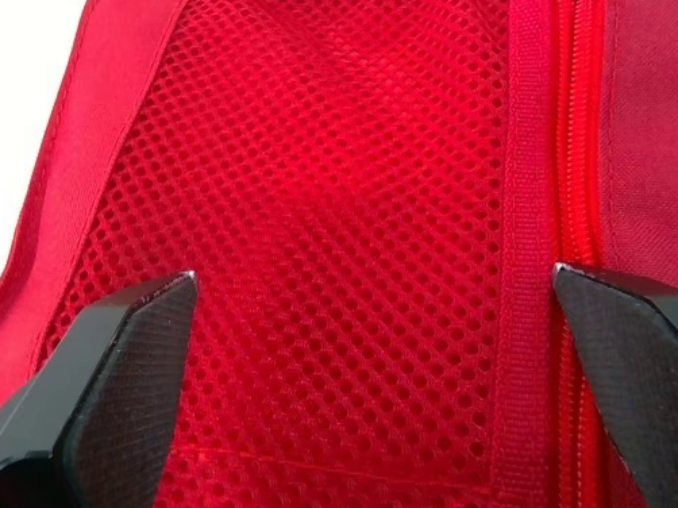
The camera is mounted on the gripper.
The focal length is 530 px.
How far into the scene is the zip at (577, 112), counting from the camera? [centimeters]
11

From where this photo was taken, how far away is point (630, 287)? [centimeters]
8

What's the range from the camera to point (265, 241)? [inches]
5

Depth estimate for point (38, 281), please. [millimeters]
134

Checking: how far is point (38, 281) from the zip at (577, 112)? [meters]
0.14

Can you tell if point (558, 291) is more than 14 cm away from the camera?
no

